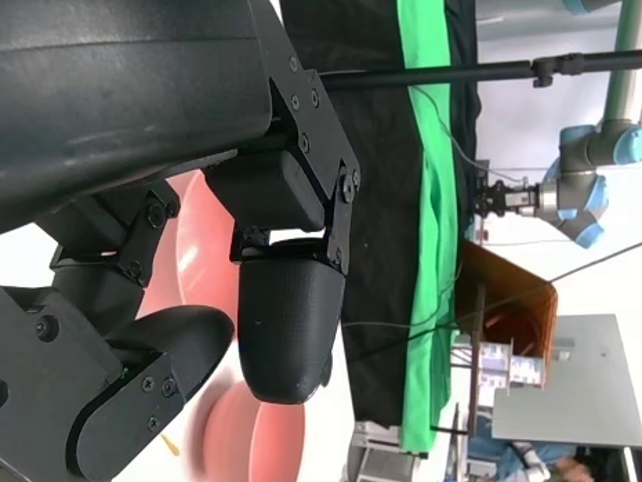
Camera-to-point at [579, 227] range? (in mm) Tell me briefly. Estimated at 1488 mm.
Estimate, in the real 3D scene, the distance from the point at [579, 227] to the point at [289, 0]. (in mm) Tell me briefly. Looks like 1050 mm.
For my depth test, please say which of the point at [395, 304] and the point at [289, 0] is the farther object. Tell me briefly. The point at [395, 304], by depth.
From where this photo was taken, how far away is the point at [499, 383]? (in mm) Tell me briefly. Close to 1095 mm.
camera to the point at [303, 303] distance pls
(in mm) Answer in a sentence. I'd say 134 mm.
